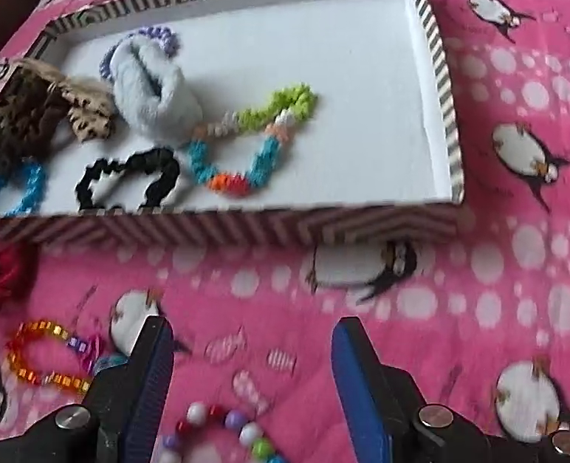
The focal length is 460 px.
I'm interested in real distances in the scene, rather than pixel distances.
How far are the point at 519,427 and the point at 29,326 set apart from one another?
258mm

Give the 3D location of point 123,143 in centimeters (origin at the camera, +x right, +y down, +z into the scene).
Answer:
(-10.9, -6.0, 29.2)

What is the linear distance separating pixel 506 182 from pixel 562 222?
0.039 meters

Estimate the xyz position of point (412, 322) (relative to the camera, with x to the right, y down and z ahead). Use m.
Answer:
(0.058, 0.041, 0.199)

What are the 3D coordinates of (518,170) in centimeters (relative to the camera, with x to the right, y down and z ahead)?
(13.0, -3.3, 22.8)

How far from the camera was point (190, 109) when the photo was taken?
263mm

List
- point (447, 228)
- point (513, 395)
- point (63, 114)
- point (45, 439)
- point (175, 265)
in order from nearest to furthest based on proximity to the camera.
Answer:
point (45, 439), point (513, 395), point (447, 228), point (175, 265), point (63, 114)

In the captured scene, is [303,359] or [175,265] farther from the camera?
[175,265]

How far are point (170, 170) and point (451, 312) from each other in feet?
0.547

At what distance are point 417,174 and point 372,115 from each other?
51 millimetres

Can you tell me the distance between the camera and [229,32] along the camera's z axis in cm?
33.4

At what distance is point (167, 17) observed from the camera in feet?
1.167

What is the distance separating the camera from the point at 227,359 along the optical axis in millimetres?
206

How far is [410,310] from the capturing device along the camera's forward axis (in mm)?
202

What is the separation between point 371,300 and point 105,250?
6.00 inches

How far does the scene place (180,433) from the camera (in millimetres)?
186

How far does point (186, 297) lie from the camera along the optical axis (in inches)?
8.92

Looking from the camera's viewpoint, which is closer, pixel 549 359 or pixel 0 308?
pixel 549 359

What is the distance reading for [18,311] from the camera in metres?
0.240

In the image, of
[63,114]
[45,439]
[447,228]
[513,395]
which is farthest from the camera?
[63,114]

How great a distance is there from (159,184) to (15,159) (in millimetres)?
127

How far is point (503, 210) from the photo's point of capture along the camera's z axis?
21.8 centimetres

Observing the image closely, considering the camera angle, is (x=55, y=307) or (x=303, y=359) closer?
(x=303, y=359)
